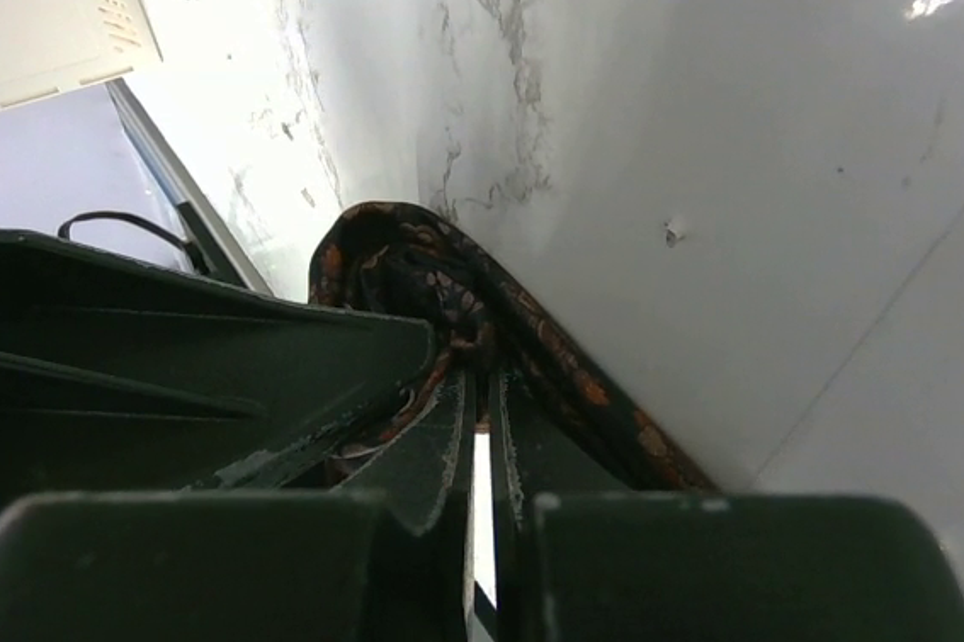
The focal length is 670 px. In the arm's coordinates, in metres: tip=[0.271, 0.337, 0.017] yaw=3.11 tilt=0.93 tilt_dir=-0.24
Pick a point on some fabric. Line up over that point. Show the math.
Fabric: at (390, 259)
Spot straight below the gripper: (512, 354)
Error right in the picture ≈ -0.027 m
Error up in the picture ≈ 0.018 m
Picture right, in the arm's axes = (cos(yaw), sin(yaw)) = (cos(3.11), sin(3.11)) = (-1.000, 0.032)
Picture up, in the arm's axes = (-sin(yaw), cos(yaw)) = (-0.032, -1.000)
Move = error right · picture right + error up · picture up = -0.027 · (-1.000, 0.032) + 0.018 · (-0.032, -1.000) = (0.026, -0.019) m
Goal = tip + move = (0.271, 0.337) + (0.026, -0.019) = (0.297, 0.318) m
Length of the move = √(0.026² + (-0.019)²) = 0.032 m
Lined up already (within 0.02 m)? 0.032 ≥ 0.02, so no
